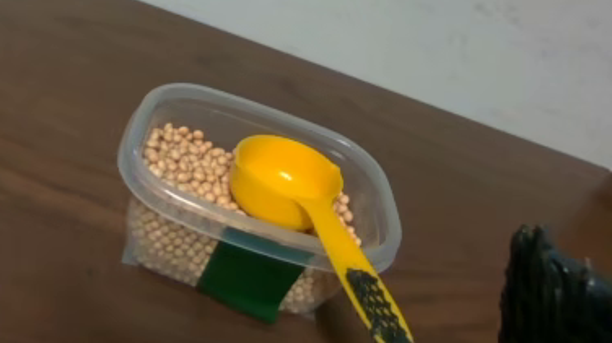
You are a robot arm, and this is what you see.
Prompt: How far apart are the jaw tips and the yellow scoop at pixel (285,179)? Measure in centimetres. Digits only.
Response: 21.8

